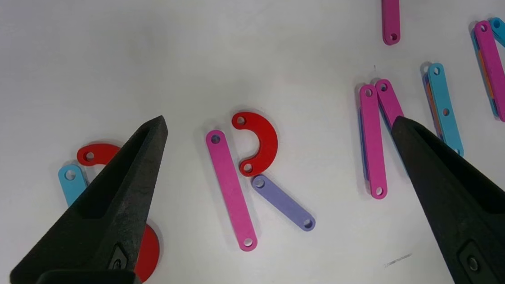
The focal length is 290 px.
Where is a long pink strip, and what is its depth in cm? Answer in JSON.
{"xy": [368, 98], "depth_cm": 32.3}
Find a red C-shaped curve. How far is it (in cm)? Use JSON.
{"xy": [250, 121], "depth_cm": 30.6}
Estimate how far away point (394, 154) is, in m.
0.342
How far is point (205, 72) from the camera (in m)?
0.302
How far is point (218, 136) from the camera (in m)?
0.297
